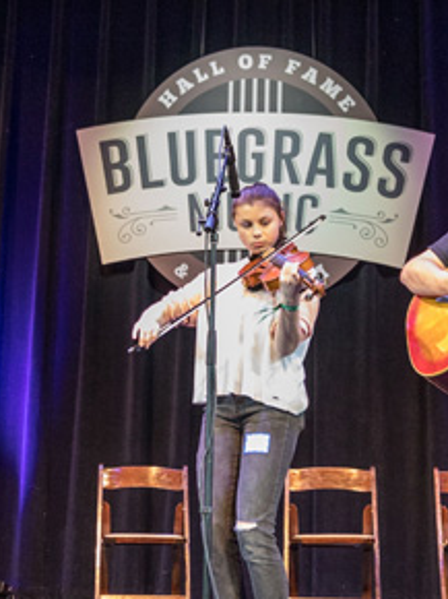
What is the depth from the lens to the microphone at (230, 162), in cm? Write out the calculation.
Edges: (226, 126), (235, 198)
Physical size across the view ≈ 23.1 cm
Apparent size = √((235 − 226)² + (198 − 126)²) = 73 px
Focal length ≈ 1130 px
Distance = focal length × physical size / apparent size = 1130 × 23.1 / 73 = 357.6 cm
